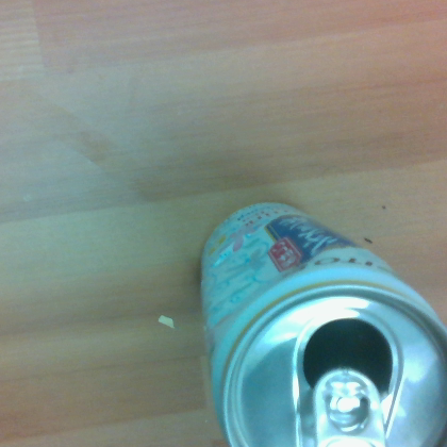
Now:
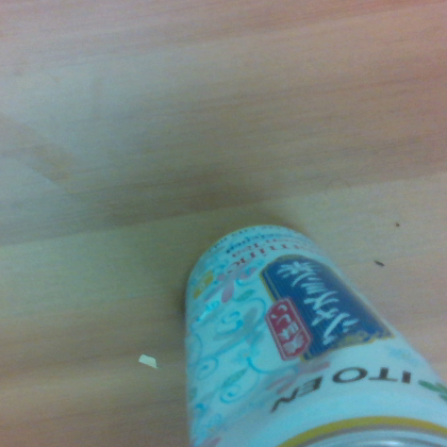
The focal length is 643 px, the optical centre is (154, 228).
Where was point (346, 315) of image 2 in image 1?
[329, 237]
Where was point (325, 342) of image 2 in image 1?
[312, 254]
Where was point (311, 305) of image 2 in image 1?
[303, 237]
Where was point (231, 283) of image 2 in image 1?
[241, 237]
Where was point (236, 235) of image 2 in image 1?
[246, 209]
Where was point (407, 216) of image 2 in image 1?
[392, 201]
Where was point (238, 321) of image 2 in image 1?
[246, 259]
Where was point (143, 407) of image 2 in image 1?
[161, 362]
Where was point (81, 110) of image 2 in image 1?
[119, 102]
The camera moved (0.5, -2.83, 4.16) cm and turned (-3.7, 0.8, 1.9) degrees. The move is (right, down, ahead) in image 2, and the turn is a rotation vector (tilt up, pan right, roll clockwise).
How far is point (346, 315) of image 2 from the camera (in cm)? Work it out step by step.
Same point in image 1: (329, 237)
Lens distortion: small
Corrected for the turn = (329, 237) rotated by (3.7, -0.8, -1.9) degrees = (319, 190)
Parallax in y = 190 − 315 = -125 px
Pixels from centre = 190 − 228 = -38 px
Depth = (focal length × move down − pixels from centre × move ahead) / parallax = (643 × (-2.83) − (-38) × 4.16) / (-125) = (-1819.69 − (-158.08)) / (-125) = -1661.61 / (-125) = 13.3 cm
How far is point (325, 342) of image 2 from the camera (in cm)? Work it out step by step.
Same point in image 1: (312, 254)
Lens distortion: small
Corrected for the turn = (312, 254) rotated by (3.7, -0.8, -1.9) degrees = (303, 207)
Parallax in y = 207 − 342 = -135 px
Pixels from centre = 207 − 228 = -21 px
Depth = (focal length × move down − pixels from centre × move ahead) / parallax = (643 × (-2.83) − (-21) × 4.16) / (-135) = (-1819.69 − (-87.36)) / (-135) = -1732.33 / (-135) = 12.8 cm
